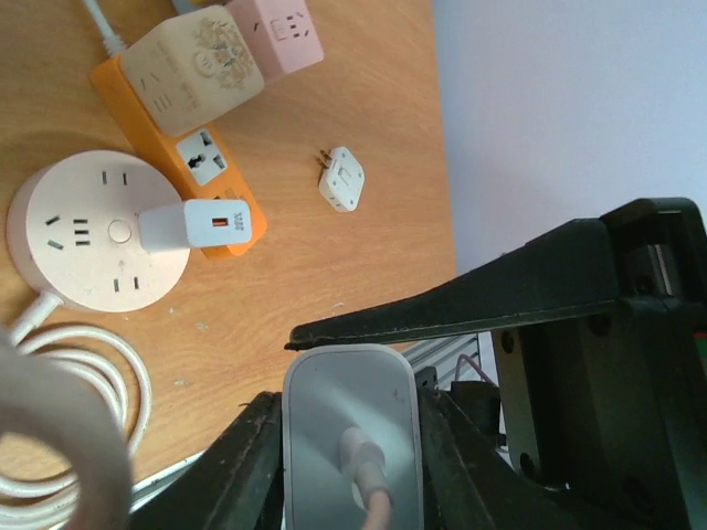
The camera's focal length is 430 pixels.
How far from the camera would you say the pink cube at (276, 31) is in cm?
30.8
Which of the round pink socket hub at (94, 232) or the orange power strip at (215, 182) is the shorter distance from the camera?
round pink socket hub
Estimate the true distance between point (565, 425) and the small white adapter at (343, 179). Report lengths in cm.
39.5
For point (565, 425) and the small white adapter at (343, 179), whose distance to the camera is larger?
small white adapter at (343, 179)
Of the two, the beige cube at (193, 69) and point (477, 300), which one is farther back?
beige cube at (193, 69)
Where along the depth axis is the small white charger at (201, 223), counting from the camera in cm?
25.6
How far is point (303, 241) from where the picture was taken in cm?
44.9
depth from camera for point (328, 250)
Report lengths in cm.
48.4
